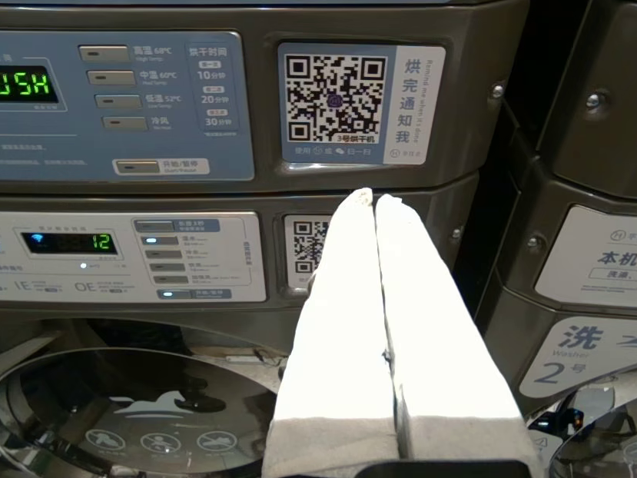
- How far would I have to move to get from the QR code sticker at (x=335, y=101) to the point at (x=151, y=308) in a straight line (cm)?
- 25.1 cm
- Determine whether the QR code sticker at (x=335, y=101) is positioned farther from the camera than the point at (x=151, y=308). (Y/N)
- N
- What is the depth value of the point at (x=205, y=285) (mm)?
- 427 mm
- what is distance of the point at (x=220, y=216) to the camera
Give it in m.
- 0.373 m
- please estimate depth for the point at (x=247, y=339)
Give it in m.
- 0.486 m
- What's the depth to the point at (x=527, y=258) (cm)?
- 43.9 cm
